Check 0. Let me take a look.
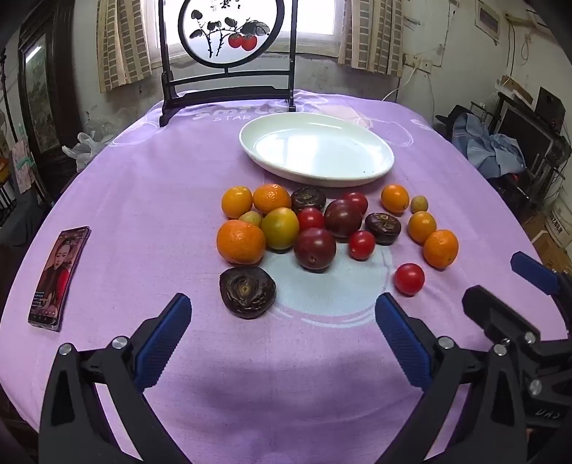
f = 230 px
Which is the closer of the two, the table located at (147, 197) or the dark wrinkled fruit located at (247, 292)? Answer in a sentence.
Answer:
The dark wrinkled fruit is nearer.
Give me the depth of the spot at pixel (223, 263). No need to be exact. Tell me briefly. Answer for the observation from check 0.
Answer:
Roughly 21 centimeters from the viewpoint.
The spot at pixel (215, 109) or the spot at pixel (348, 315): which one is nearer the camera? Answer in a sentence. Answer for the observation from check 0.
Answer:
The spot at pixel (348, 315) is closest.
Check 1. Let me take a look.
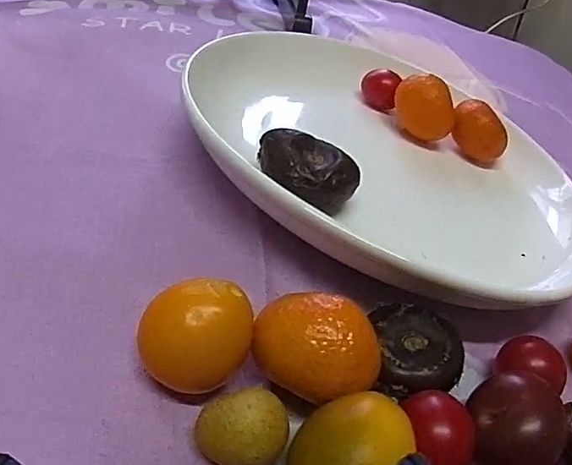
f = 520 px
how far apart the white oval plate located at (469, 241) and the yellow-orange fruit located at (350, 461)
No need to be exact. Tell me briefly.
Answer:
Roughly 17 centimeters.
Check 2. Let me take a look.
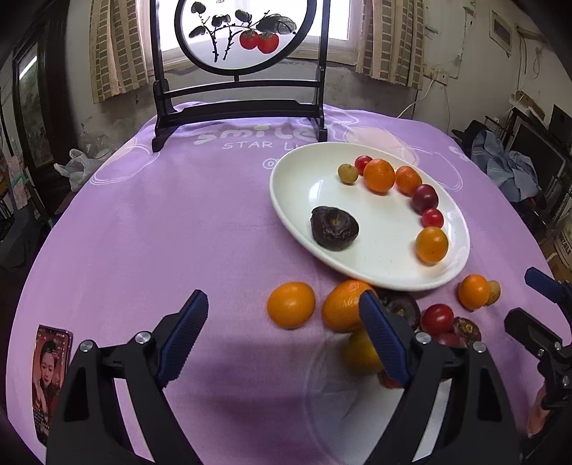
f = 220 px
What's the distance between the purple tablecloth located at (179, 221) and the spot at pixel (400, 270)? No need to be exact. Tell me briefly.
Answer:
approx 24 centimeters
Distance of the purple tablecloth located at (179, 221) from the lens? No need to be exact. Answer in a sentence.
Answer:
The purple tablecloth located at (179, 221) sits about 24 centimeters away.
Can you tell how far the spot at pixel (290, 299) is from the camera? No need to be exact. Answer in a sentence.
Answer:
Its depth is about 15 centimeters.
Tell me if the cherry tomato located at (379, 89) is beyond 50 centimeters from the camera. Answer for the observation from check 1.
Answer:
nope
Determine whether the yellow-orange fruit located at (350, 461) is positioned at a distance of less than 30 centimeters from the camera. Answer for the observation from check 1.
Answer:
yep
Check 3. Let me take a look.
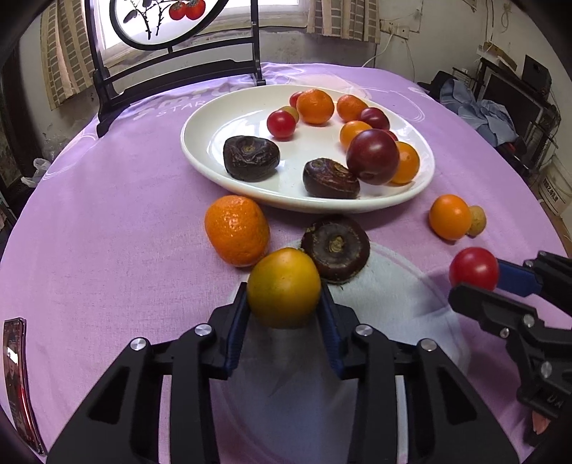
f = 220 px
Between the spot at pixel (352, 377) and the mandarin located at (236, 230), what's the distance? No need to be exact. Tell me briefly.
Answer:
Roughly 9 centimeters.
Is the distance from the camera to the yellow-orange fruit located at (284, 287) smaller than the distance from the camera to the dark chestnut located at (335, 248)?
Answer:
yep
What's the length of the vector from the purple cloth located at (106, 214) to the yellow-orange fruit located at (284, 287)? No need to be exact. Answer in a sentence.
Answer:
My estimate is 19 centimeters.
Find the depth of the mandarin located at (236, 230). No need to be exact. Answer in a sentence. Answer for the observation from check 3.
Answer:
I'd say 11 centimeters.
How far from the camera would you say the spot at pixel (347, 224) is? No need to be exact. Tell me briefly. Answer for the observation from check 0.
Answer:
Depth: 22 centimeters.
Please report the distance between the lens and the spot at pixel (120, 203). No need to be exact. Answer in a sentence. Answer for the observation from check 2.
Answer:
Its depth is about 25 centimeters.
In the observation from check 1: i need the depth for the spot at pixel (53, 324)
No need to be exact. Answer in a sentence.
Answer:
It's about 17 centimeters away.
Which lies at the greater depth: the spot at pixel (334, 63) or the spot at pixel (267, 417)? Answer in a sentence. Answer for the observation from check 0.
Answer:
It's the spot at pixel (334, 63).
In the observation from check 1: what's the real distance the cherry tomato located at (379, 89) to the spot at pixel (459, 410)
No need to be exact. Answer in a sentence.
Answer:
My estimate is 25 centimeters.
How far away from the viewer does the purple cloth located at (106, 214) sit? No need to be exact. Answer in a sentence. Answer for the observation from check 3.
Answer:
It's 16 centimeters away.
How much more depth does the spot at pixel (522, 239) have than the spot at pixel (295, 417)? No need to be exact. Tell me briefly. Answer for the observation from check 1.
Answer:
12 centimeters.
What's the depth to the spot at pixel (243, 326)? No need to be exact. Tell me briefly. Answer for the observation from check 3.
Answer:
9 centimeters from the camera.
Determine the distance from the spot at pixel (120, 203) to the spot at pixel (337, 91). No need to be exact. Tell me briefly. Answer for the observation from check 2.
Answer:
Straight line: 104 centimeters.
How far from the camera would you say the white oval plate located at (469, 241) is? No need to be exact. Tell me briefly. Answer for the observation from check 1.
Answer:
Close to 27 centimeters.
